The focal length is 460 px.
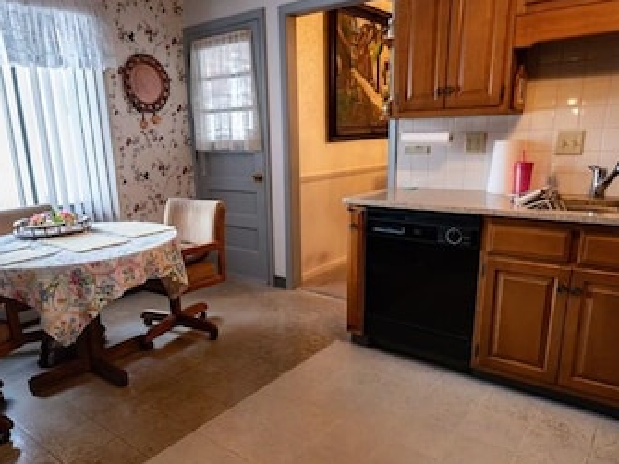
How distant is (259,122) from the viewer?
12.4 ft

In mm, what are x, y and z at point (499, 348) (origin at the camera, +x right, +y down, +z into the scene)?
(933, 585, 2314)

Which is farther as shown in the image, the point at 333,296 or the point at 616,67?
the point at 333,296

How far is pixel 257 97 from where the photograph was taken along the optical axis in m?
3.76

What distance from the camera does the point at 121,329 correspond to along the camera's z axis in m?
3.10

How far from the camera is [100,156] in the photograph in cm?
360

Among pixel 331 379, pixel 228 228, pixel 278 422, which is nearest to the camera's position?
pixel 278 422

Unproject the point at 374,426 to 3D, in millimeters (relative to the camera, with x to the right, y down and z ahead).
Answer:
(282, 871, 2032)

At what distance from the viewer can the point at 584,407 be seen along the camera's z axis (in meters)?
2.17

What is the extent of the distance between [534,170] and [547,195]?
0.26 metres

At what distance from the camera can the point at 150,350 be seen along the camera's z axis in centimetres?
279

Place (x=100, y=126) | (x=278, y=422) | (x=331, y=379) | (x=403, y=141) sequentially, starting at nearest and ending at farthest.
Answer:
(x=278, y=422), (x=331, y=379), (x=403, y=141), (x=100, y=126)

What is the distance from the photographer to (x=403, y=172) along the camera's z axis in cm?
309

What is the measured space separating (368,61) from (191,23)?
164cm

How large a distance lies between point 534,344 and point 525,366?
127 mm

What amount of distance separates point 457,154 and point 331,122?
1501 millimetres

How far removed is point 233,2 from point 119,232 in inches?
87.0

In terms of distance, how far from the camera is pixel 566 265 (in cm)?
208

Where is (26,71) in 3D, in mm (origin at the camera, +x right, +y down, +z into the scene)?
(-1955, -1095, 3170)

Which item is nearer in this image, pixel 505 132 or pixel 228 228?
pixel 505 132

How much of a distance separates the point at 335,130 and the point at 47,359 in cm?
286

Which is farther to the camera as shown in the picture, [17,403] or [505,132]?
[505,132]

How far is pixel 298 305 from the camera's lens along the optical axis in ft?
11.6
